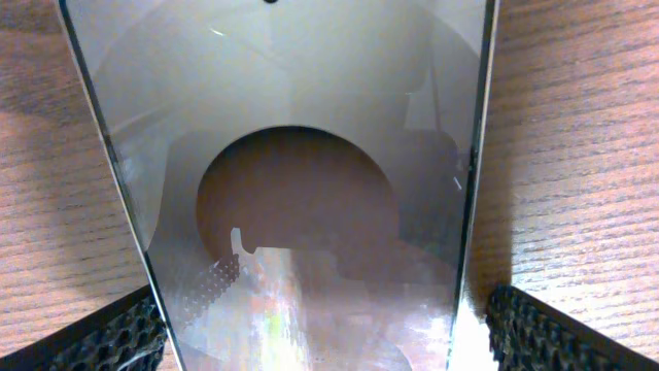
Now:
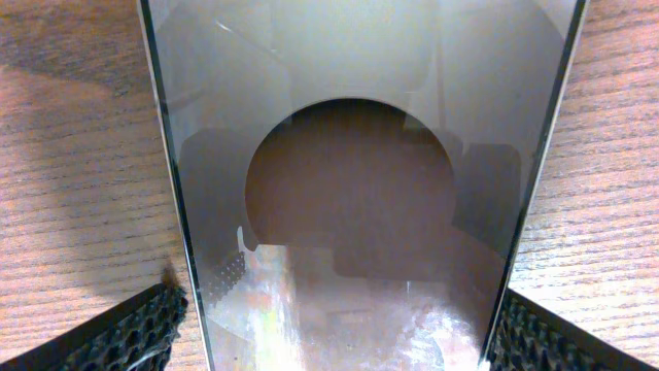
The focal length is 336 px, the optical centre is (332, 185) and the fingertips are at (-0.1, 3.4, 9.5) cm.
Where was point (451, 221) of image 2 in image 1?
[398, 235]
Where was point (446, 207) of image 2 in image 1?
[391, 221]
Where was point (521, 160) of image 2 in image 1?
[456, 176]
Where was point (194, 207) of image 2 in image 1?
[146, 229]
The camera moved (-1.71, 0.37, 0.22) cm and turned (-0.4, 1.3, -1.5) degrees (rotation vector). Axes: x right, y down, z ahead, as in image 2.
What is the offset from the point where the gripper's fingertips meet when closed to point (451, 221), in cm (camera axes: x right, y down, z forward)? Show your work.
Match in image 1: (398, 235)
Lens distortion: small
Corrected for the turn = (398, 235) rotated by (0.4, -1.3, 1.5) degrees = (389, 234)
Shift in x = 389 - 451 = -62 px
Pixels from centre = 389 - 332 = 57 px
Depth = (focal length * move right - pixels from centre * move ahead) / shift = (336 * (-1.71) - 57 * 0.22) / (-62) = (-574.56 - 12.54) / (-62) = -587.1 / (-62) = 9.5 cm
Right of the camera = (x - centre x) * depth / focal length = (451 - 332) * 9.5 / 336 = 3.4 cm
Down from the camera = (y - centre y) * depth / focal length = (221 - 185) * 9.5 / 336 = 1.0 cm
Offset = (right, down, depth) - fingertips = (3.4, 1.0, 9.5) - (-0.1, 3.4, 9.5) = (3.5, -2.4, 0.0) cm
Would the fingertips close on that exact spot? no
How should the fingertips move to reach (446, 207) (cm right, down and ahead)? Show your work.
Match in image 1: (391, 221)
Lens distortion: small
Corrected for the turn = (391, 221) rotated by (0.4, -1.3, 1.5) degrees = (382, 220)
Shift in x = 382 - 446 = -64 px
Pixels from centre = 382 - 332 = 50 px
Depth = (focal length * move right - pixels from centre * move ahead) / shift = (336 * (-1.71) - 50 * 0.22) / (-64) = (-574.56 - 11) / (-64) = -585.56 / (-64) = 9.1 cm
Right of the camera = (x - centre x) * depth / focal length = (446 - 332) * 9.1 / 336 = 3.1 cm
Down from the camera = (y - centre y) * depth / focal length = (207 - 185) * 9.1 / 336 = 0.6 cm
Offset = (right, down, depth) - fingertips = (3.1, 0.6, 9.1) - (-0.1, 3.4, 9.5) = (3.2, -2.8, -0.4) cm
Would the fingertips close on that exact spot? no
